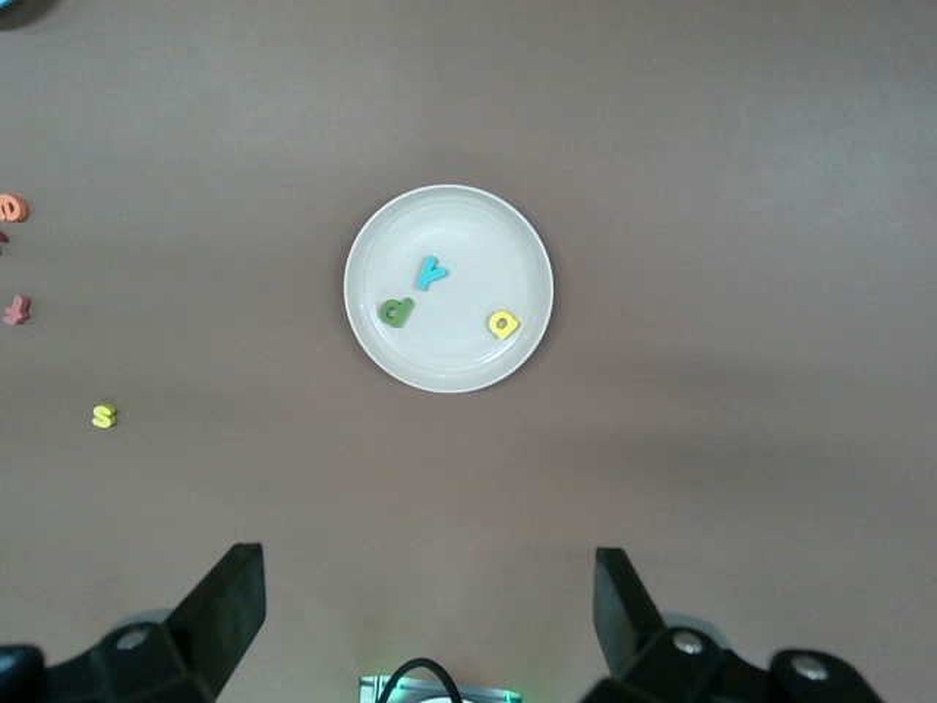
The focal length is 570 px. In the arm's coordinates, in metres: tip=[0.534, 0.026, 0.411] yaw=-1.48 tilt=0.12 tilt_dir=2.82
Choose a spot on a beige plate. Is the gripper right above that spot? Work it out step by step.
Beige plate: pixel (447, 221)
Where the gripper would land: (475, 322)
Error right in the image ≈ -0.025 m
Error up in the image ≈ 0.098 m
Image right, in the arm's axes = (cos(yaw), sin(yaw)) = (cos(-1.48), sin(-1.48)) = (0.091, -0.996)
Image up, in the arm's axes = (-sin(yaw), cos(yaw)) = (0.996, 0.091)
Move = error right × image right + error up × image up = -0.025 × (0.091, -0.996) + 0.098 × (0.996, 0.091) = (0.095, 0.034) m
Target = tip + move = (0.534, 0.026) + (0.095, 0.034) = (0.629, 0.060) m
Distance to move = √(0.095² + 0.034²) = 0.101 m
Lined up (within 0.02 m)? 0.101 ≥ 0.02, so no
